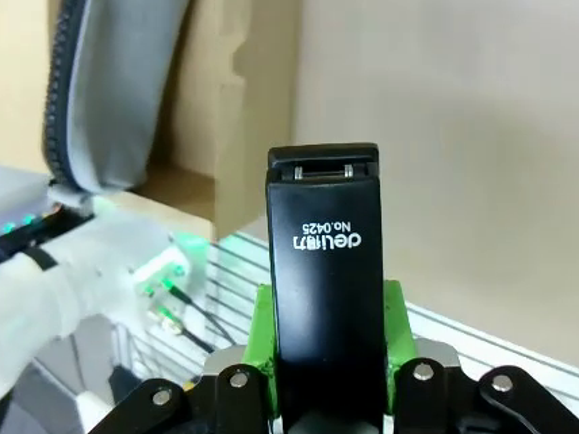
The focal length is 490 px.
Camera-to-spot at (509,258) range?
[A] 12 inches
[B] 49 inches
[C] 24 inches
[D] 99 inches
[A]
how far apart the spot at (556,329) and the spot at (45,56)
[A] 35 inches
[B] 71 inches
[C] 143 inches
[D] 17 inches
[D]
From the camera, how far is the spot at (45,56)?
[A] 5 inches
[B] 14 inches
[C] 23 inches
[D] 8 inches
[B]
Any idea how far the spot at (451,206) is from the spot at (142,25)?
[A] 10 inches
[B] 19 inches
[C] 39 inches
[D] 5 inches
[A]
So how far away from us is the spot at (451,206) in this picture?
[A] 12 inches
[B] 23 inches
[A]
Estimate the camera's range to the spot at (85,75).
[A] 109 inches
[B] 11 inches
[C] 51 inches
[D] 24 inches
[B]
